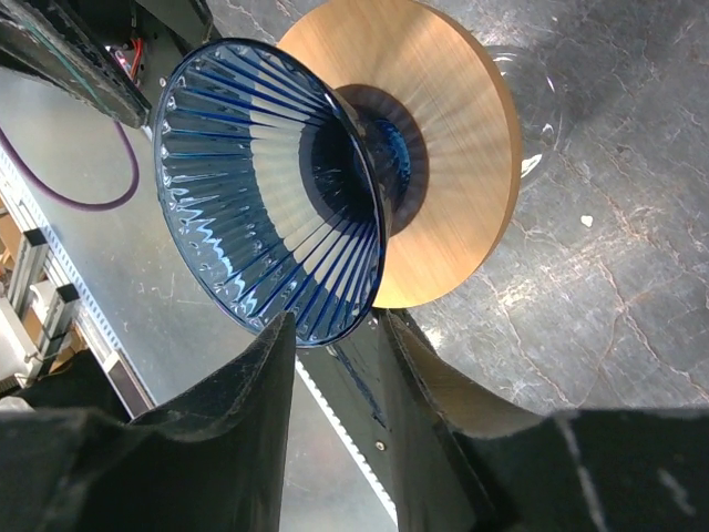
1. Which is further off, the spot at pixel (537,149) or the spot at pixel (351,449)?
My answer is the spot at pixel (351,449).
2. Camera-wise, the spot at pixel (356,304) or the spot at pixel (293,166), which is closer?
Pretty sure it's the spot at pixel (356,304).
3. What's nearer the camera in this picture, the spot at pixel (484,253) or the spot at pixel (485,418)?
That would be the spot at pixel (485,418).
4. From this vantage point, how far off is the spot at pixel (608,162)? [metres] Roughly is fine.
Close to 0.27 meters.
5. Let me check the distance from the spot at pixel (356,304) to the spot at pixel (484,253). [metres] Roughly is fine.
About 0.05 meters apart.
